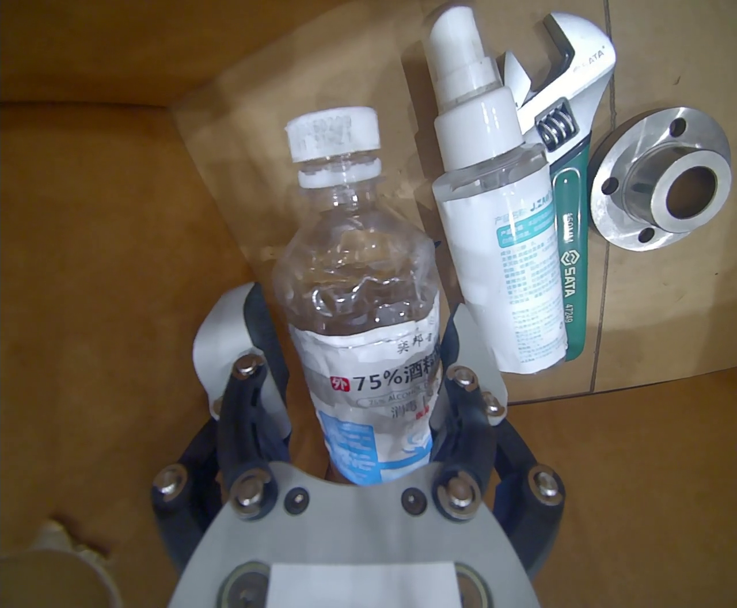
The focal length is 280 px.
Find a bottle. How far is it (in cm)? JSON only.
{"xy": [357, 273], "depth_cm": 9.5}
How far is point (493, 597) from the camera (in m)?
0.043
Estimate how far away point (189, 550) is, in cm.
5.5
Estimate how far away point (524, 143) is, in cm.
11.8
